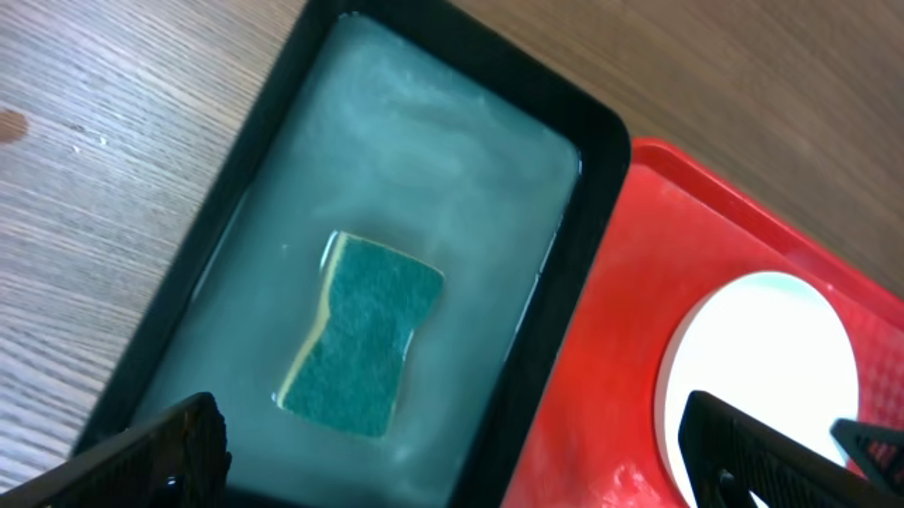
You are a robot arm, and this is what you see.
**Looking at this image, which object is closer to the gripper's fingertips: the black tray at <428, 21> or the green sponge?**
green sponge

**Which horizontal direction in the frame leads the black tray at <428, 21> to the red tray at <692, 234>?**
right

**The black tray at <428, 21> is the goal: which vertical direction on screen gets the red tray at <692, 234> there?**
up

